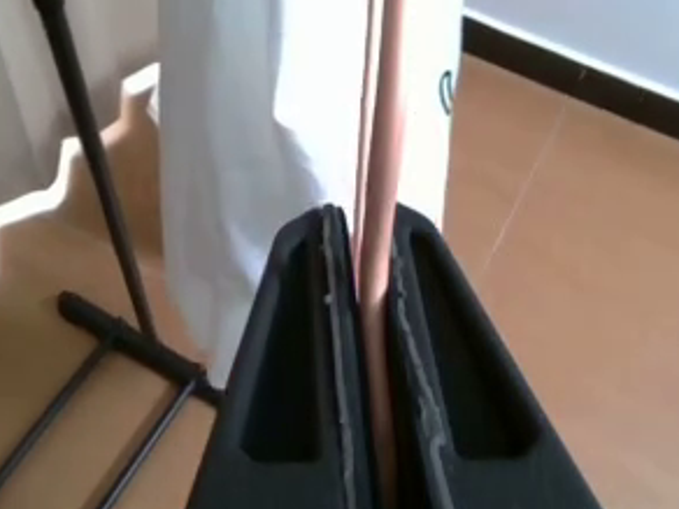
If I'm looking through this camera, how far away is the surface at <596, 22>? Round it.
5 ft
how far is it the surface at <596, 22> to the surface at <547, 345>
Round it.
2 ft
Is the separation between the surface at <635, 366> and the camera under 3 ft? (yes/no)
no
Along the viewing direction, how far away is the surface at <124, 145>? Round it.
5 ft
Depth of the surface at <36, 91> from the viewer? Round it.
4 ft
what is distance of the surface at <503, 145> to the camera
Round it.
5 ft
